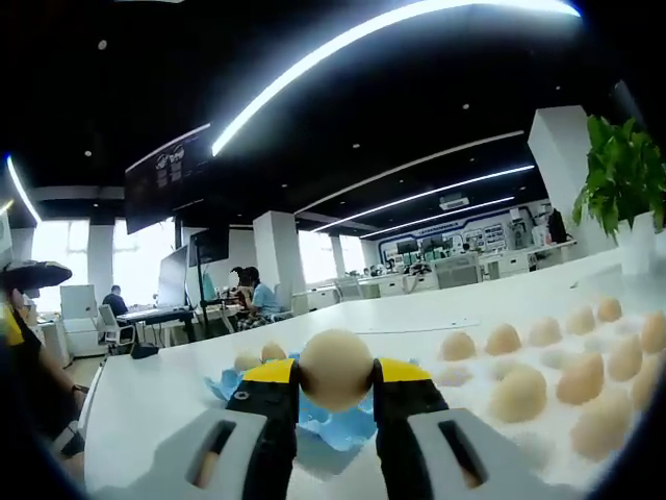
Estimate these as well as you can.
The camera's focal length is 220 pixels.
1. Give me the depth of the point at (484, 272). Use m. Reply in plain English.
The camera is 2.01 m from the point at (484, 272).
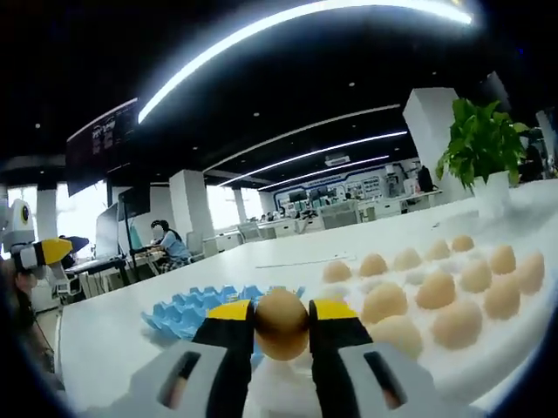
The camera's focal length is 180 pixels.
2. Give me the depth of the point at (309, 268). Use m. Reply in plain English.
The camera is 0.43 m from the point at (309, 268).
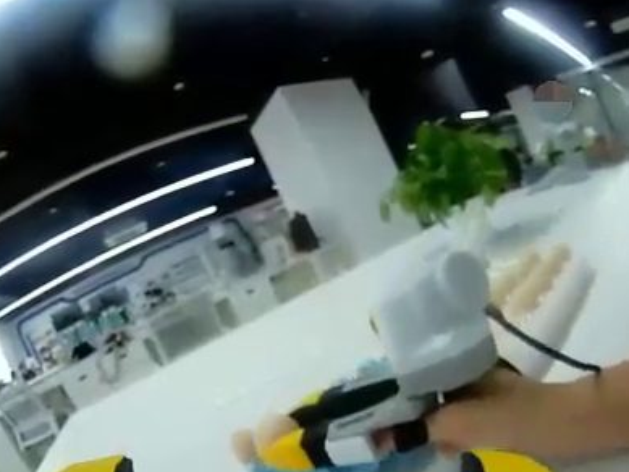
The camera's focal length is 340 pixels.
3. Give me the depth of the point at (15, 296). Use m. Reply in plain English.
The camera is 3.71 m from the point at (15, 296).
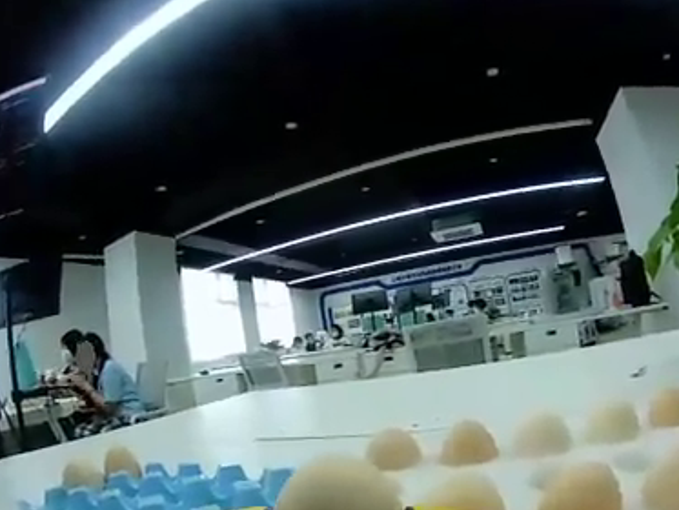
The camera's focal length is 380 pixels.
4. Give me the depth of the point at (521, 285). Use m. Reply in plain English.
The camera is 4.78 m from the point at (521, 285).
